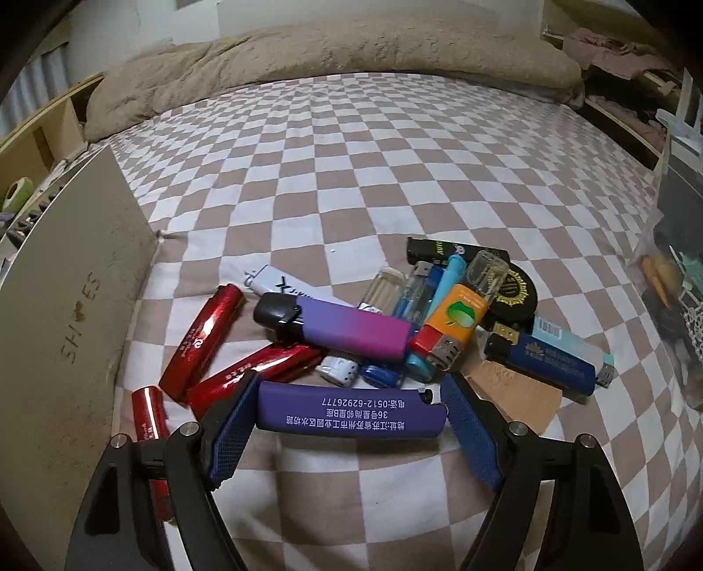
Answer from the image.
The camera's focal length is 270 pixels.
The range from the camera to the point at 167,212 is 23 centimeters.
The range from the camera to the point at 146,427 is 11 centimeters.
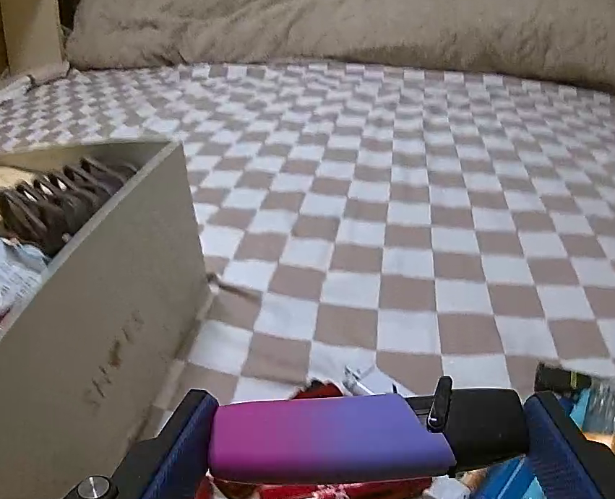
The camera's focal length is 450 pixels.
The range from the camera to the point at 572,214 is 38 centimeters.
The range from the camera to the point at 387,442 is 10 centimeters.
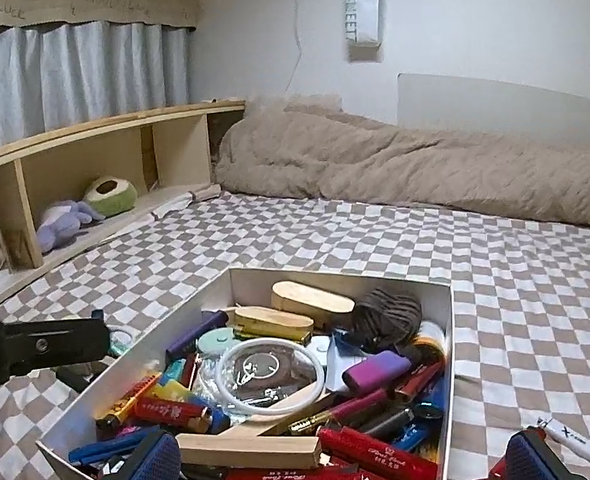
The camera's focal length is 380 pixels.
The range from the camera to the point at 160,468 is 9 centimeters.
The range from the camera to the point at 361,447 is 20 centimeters.
